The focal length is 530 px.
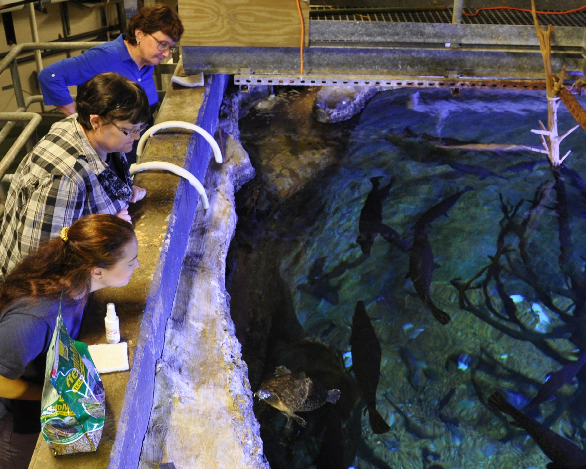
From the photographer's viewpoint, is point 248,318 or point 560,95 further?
point 560,95

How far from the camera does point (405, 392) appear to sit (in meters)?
3.68

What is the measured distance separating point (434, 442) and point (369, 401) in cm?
49

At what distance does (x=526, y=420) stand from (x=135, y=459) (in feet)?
8.34

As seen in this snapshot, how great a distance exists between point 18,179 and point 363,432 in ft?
8.34

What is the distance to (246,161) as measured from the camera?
17.4ft

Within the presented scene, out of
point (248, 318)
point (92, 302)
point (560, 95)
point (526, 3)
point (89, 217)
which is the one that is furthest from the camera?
point (526, 3)

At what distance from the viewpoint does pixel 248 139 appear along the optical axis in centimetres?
622

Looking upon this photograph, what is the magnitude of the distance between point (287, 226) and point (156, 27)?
2231mm

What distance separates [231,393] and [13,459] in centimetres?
118

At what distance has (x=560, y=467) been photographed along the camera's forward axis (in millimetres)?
3287

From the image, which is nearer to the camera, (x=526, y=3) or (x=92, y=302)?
(x=92, y=302)

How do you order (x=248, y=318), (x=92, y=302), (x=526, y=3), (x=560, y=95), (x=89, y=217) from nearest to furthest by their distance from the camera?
(x=89, y=217), (x=92, y=302), (x=248, y=318), (x=560, y=95), (x=526, y=3)

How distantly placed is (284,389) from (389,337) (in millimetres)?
1003

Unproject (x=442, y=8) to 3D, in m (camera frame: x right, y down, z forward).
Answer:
(1.70, -2.57, 6.03)

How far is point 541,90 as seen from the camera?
22.7 ft

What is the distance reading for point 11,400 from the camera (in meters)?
2.21

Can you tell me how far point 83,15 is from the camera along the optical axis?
31.5 ft

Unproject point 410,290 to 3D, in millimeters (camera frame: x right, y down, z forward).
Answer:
(975, 466, 4398)

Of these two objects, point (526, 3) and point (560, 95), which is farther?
point (526, 3)

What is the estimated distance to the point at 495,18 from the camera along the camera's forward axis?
5758 mm

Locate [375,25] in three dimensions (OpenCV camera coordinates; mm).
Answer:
(791, -2006, 5098)

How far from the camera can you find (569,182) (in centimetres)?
565
